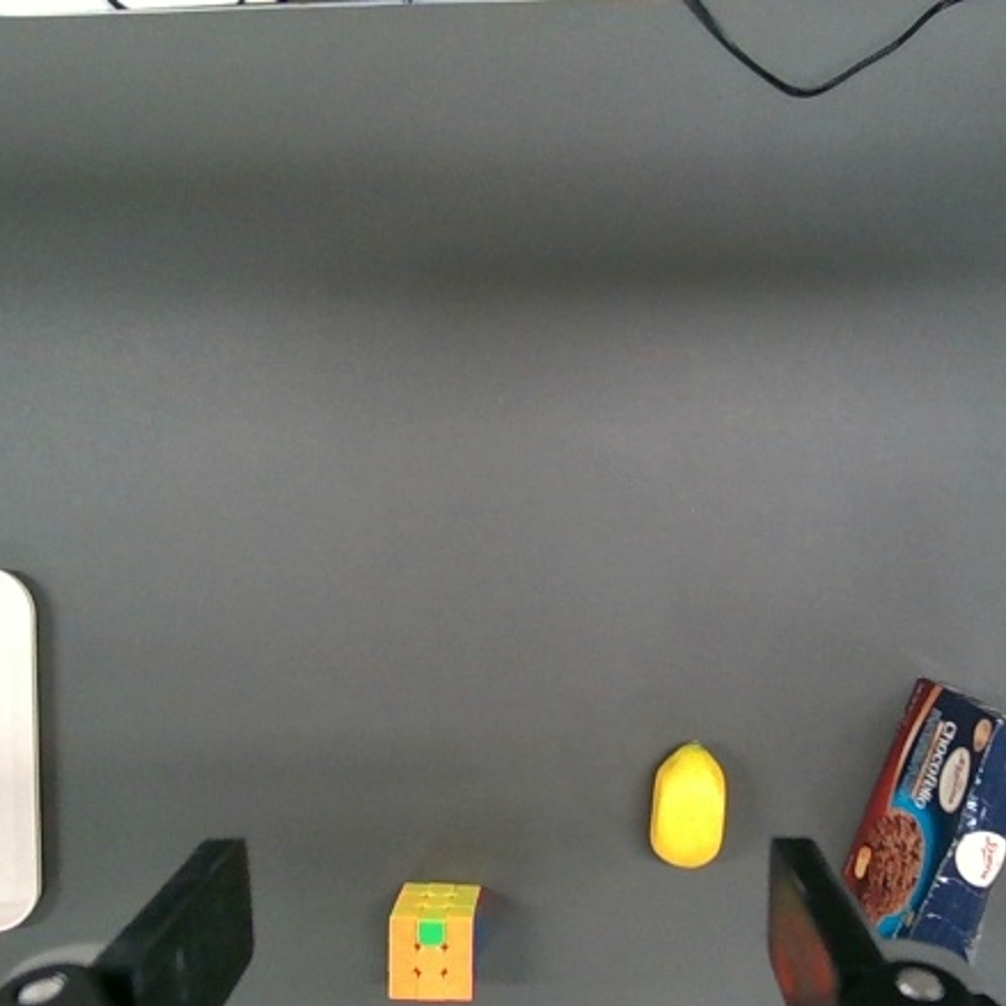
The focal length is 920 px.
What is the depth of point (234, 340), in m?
0.610
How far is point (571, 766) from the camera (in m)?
0.619
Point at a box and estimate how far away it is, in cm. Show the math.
Position in the image: (965, 768)
Edges: (890, 936), (993, 711)
Size in pixels = sqrt((993 - 890)^2 + (936 - 711)^2) = 247 px
True size: about 15.5 cm
Distance = focal length * true size / size in pixels = 920 * 15.5 / 247 = 57.7 cm
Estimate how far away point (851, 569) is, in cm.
60.5
